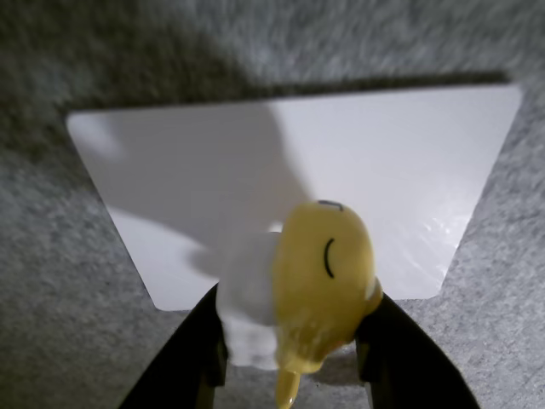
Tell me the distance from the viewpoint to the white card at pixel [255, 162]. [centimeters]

It's 11.4 cm away.

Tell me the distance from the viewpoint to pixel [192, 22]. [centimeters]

It's 8.6 cm away.

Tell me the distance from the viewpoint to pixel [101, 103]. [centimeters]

It's 10.0 cm away.

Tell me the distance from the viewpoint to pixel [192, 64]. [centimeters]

It's 9.3 cm away.

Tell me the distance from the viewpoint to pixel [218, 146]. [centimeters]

It's 11.0 cm away.

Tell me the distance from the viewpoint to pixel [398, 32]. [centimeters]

It's 8.8 cm away.

